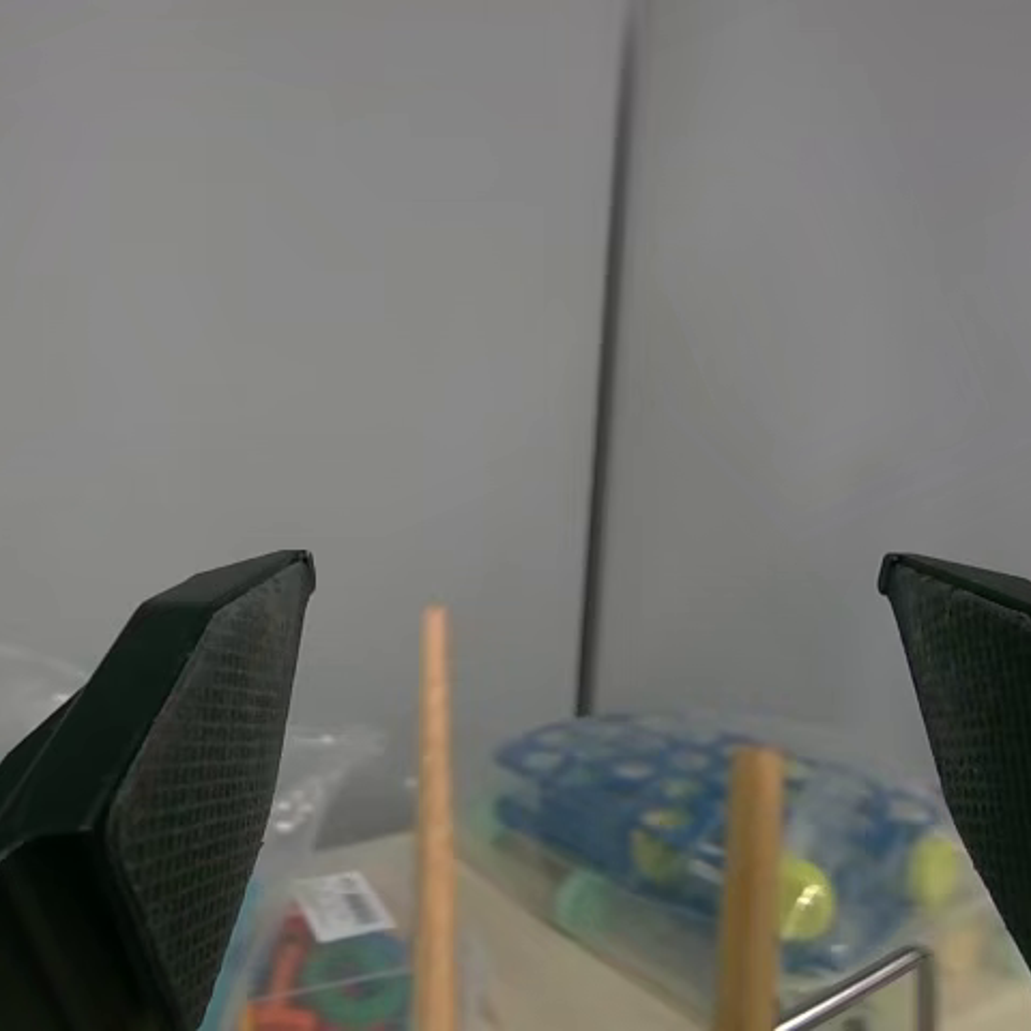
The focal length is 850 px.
Judging by the image, how wide do you think the small white tag is? Answer in inches. Answer in a sentence. -> The small white tag has a width of 1.5 in.
What's the distance from my viewpoint to the small white tag? Answer in inches. Answer in a sentence. -> Judging by eye, the small white tag is 15.8 in from the camera.
